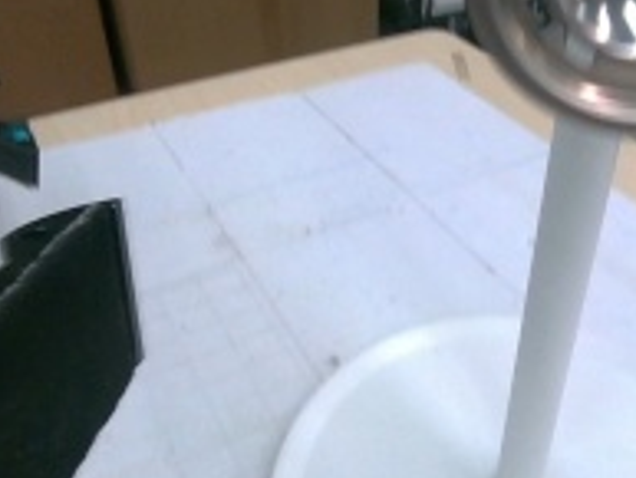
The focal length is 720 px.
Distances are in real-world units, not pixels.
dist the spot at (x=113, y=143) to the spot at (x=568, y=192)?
44.9 cm
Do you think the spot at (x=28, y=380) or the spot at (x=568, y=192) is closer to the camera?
the spot at (x=28, y=380)
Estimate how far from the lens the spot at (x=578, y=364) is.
34.7 cm
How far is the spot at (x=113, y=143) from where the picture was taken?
58.0 cm
